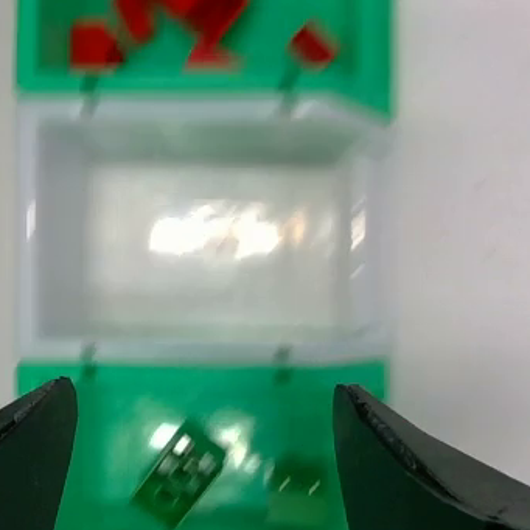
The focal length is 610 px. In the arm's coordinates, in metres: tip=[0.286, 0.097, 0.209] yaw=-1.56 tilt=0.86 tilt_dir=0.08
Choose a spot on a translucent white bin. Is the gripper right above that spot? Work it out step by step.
Translucent white bin: at (185, 223)
Where the gripper would land: (237, 353)
Gap right in the picture ≈ -0.036 m
Gap up in the picture ≈ 0.068 m
Picture right, in the arm's axes = (cos(yaw), sin(yaw)) = (cos(-1.56), sin(-1.56)) = (0.011, -1.000)
Picture up, in the arm's axes = (-sin(yaw), cos(yaw)) = (1.000, 0.011)
Move = gap right * picture right + gap up * picture up = -0.036 * (0.011, -1.000) + 0.068 * (1.000, 0.011) = (0.068, 0.037) m
Target = tip + move = (0.286, 0.097) + (0.068, 0.037) = (0.354, 0.134) m
Distance to move = sqrt(0.068^2 + 0.037^2) = 0.077 m
Lined up (within 0.02 m)? 0.077 >= 0.02, so no
